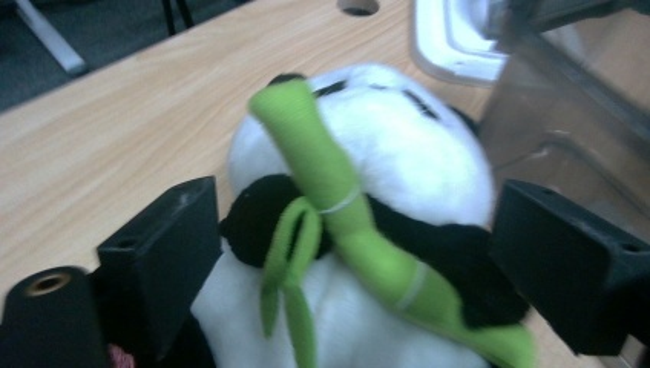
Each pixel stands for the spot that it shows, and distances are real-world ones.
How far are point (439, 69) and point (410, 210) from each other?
0.762 ft

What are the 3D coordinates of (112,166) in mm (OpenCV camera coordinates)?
(-162, -14, 252)

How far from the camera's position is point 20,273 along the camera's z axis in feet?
0.679

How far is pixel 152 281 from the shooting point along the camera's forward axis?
0.214 ft

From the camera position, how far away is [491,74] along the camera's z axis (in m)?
0.314

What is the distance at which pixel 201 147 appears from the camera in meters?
0.265

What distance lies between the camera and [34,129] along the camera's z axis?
269mm

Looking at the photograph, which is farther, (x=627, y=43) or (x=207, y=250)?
(x=627, y=43)

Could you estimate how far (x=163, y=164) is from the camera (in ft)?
0.835

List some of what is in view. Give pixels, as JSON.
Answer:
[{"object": "panda", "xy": [384, 167]}, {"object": "bamboo stalk", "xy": [345, 213]}]

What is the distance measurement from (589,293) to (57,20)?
1900mm

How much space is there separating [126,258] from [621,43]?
18.28 inches

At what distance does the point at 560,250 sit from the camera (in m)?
0.071

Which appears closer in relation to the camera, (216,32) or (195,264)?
(195,264)

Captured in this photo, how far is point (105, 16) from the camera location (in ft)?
4.637

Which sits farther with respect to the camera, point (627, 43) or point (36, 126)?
point (627, 43)

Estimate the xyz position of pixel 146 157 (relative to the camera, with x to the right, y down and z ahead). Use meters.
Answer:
(-0.139, -0.021, 0.258)

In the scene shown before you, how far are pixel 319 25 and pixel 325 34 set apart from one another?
0.058 ft
